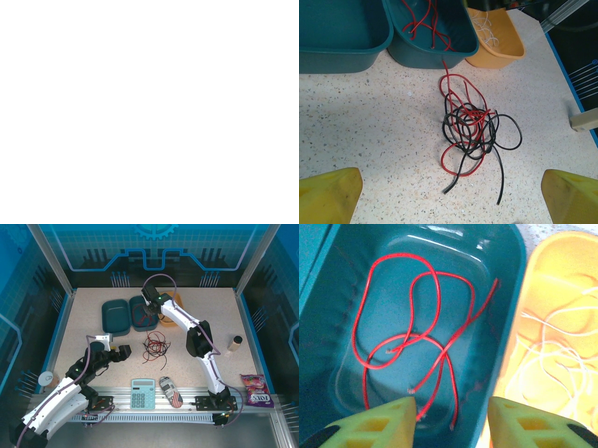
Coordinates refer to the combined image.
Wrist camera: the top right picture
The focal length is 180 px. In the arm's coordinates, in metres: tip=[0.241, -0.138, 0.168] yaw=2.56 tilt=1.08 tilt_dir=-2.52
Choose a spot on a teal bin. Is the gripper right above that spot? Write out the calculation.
Teal bin: pixel (425, 53)
Where the gripper would land: (376, 194)
Offset right in the image ≈ 0.019 m
Offset up in the image ≈ 0.185 m
Image right, in the arm's axes = (cos(yaw), sin(yaw)) = (cos(2.56), sin(2.56)) = (-0.836, 0.549)
Image up, in the arm's axes = (-sin(yaw), cos(yaw)) = (-0.549, -0.836)
Move = offset right · image right + offset up · image up = 0.019 · (-0.836, 0.549) + 0.185 · (-0.549, -0.836) = (-0.117, -0.144) m
Target = tip + move = (0.241, -0.138) + (-0.117, -0.144) = (0.124, -0.282) m
Distance to move = √((-0.117)² + (-0.144)²) = 0.186 m
Lined up (within 0.02 m)? 0.186 ≥ 0.02, so no
